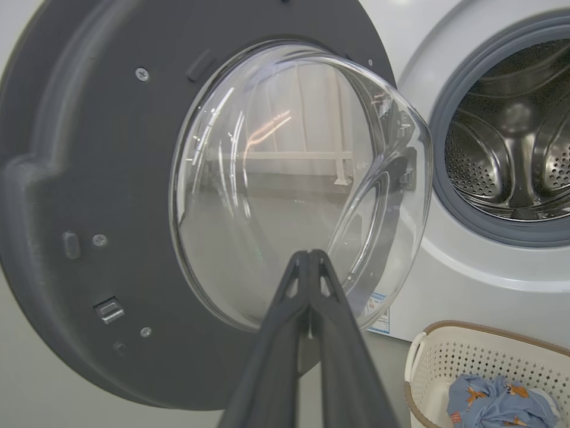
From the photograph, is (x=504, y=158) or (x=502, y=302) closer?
(x=502, y=302)

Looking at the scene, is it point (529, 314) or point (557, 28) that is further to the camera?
point (529, 314)

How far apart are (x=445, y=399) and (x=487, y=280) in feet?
0.766

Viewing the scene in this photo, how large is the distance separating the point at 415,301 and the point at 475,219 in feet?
0.693

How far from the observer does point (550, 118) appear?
570 millimetres

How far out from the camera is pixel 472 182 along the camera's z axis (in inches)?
27.77

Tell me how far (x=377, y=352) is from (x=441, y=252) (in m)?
0.284

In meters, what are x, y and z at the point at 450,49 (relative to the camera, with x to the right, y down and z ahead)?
(0.227, -0.226, 0.372)

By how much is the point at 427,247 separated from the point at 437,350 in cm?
20.7

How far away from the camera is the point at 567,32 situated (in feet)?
0.983

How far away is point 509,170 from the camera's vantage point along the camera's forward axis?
664 mm

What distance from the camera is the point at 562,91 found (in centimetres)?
52.8

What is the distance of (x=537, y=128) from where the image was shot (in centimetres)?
59.4

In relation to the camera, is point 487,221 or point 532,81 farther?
point 532,81

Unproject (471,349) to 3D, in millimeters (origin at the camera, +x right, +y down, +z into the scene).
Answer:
(353, 258, 520)

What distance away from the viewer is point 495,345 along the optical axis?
1.624 ft

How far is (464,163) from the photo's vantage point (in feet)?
2.272

